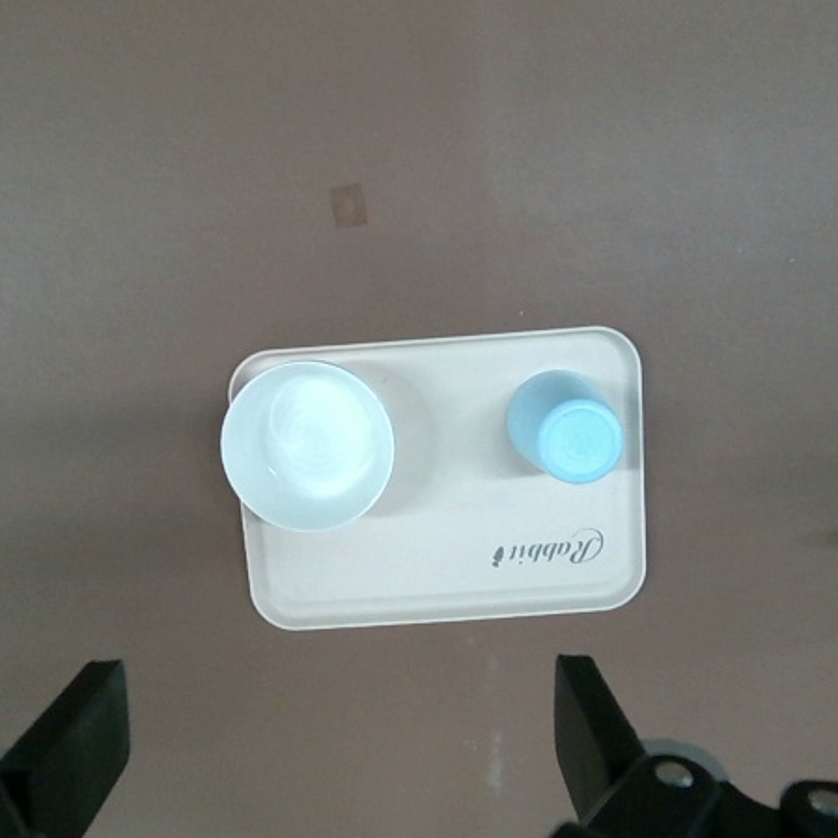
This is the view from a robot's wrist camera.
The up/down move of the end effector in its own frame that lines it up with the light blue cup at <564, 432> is 16 mm up.
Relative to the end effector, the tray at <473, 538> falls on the right.
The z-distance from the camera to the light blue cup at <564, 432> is 446 mm.
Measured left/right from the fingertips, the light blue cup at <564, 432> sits 117 mm to the right.
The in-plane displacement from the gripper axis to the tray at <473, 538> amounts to 74 mm to the right and 81 mm down.
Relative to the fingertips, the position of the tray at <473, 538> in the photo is higher.
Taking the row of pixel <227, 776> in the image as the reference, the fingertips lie above it.
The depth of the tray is 561 mm.
